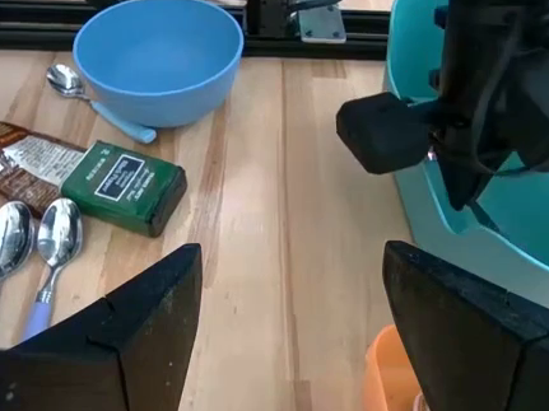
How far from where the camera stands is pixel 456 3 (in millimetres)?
228

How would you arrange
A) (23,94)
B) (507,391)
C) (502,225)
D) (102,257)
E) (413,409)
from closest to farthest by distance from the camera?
(507,391), (413,409), (102,257), (502,225), (23,94)

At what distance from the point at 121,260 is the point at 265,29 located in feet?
0.941

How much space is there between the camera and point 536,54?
0.723ft

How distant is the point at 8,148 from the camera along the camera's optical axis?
34.6 cm

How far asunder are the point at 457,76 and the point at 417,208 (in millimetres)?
104

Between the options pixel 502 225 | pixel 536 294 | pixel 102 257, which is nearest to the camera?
pixel 536 294

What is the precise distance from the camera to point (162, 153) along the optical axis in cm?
38.0

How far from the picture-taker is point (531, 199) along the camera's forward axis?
1.220 feet

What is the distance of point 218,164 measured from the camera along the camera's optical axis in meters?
0.377

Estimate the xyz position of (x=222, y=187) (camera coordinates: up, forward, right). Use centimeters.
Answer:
(1.6, 36.2, -4.6)

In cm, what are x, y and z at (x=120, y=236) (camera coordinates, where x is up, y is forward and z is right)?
(-2.4, 32.9, -12.3)

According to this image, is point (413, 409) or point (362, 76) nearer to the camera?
point (413, 409)

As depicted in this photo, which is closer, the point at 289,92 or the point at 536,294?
the point at 536,294

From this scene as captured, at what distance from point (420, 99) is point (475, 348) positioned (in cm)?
39.4

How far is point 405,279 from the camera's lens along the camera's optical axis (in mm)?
94

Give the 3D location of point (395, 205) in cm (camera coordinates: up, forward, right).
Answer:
(0.0, 36.2, 10.4)

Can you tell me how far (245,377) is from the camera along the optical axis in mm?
276

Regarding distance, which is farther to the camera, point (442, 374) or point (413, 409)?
point (413, 409)

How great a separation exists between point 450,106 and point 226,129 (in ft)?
0.694

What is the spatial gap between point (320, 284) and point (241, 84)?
236 mm

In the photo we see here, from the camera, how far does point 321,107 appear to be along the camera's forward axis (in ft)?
1.404

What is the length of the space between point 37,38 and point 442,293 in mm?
520
